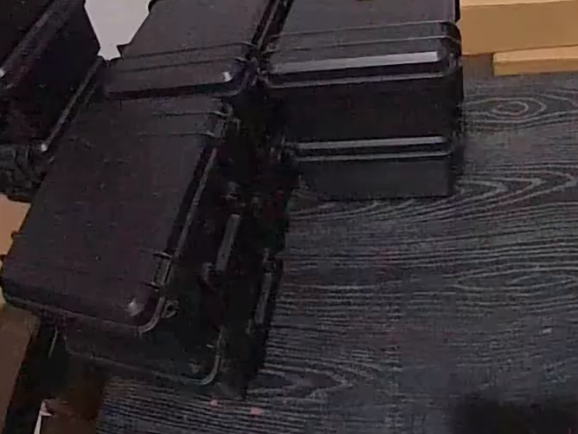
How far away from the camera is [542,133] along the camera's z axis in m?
0.700

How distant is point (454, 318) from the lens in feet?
1.965

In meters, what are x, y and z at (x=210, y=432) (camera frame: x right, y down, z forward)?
(-0.105, 0.257, 0.595)

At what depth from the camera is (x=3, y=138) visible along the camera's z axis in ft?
2.153

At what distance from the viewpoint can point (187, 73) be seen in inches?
24.34

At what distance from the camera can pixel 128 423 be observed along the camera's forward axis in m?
0.612

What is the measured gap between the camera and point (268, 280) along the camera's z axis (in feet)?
2.225

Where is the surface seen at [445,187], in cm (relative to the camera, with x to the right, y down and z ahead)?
(20.5, -3.7, 67.5)

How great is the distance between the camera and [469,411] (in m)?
0.540

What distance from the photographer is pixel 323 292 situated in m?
0.666

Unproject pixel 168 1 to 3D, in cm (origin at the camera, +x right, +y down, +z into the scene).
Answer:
(-19.1, -30.2, 72.9)

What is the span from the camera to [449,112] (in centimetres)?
59.2
